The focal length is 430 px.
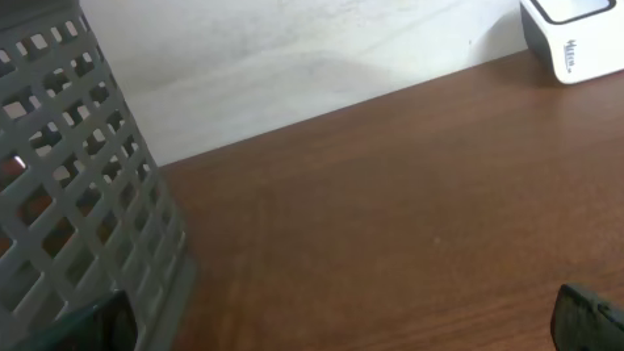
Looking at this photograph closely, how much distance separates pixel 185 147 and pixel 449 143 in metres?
0.423

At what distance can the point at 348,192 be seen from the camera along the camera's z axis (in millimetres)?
446

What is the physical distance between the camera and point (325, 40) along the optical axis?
1.915 ft

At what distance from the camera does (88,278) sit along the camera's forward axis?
272 millimetres

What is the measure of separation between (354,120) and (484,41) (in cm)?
21.2

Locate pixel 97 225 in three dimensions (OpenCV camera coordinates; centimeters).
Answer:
(-13.9, 3.2, 29.1)

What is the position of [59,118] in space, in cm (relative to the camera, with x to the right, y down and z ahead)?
(-15.5, -3.5, 27.4)

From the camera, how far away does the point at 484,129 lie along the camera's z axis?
0.448 metres

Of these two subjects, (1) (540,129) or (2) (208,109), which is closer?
(1) (540,129)

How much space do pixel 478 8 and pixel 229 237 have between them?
1.411 ft

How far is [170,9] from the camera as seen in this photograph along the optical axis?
575 millimetres

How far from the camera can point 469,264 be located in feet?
1.019

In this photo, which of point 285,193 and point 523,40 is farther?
point 523,40

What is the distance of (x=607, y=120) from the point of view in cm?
38.1

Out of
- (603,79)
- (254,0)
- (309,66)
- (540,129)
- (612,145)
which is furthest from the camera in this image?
(309,66)

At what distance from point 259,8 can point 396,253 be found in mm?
384

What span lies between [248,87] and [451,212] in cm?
37.7

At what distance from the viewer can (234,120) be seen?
0.660 meters

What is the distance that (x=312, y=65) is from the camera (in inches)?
23.78

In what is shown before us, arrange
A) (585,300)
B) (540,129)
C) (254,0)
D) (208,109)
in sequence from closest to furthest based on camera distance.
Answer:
(585,300) → (540,129) → (254,0) → (208,109)

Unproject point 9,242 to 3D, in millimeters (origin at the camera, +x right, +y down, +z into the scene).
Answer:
(-156, 34, 234)

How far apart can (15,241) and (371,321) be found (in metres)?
0.218

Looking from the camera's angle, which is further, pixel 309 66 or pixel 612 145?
pixel 309 66
